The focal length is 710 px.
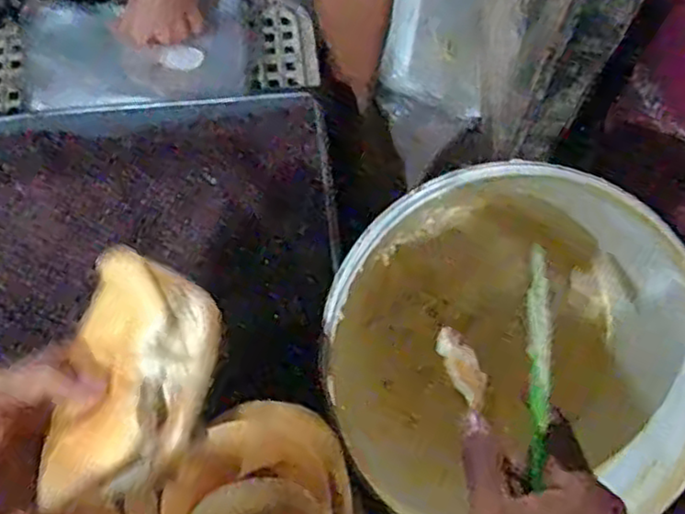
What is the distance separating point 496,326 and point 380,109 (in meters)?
0.349

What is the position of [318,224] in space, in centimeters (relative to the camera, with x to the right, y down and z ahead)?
(-2.5, -3.4, 73.5)

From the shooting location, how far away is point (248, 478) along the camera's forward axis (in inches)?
20.22

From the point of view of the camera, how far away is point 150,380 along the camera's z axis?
0.388 meters

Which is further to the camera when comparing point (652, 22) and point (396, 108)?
point (396, 108)

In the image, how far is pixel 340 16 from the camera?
821 millimetres

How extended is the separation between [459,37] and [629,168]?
394 millimetres

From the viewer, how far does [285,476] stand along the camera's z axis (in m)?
0.519

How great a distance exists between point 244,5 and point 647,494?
0.664 m

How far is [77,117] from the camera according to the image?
757mm

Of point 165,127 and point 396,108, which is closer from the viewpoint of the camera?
point 165,127

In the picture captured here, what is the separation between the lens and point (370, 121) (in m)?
1.014

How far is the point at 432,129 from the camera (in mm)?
1029

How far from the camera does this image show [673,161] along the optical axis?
69.8 centimetres

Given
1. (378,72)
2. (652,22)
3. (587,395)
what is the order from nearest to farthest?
(652,22)
(587,395)
(378,72)

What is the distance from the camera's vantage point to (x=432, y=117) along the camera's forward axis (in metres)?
1.016

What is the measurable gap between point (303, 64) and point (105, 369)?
55.1cm

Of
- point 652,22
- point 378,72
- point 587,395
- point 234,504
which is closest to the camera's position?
point 234,504

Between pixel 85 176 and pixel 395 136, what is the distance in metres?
0.450

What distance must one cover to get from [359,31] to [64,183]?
0.376 m

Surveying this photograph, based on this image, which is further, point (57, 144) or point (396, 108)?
point (396, 108)

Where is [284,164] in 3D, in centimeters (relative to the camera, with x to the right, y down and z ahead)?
(-6.2, -9.7, 74.8)

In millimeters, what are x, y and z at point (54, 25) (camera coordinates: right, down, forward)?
(-340, -274, 840)
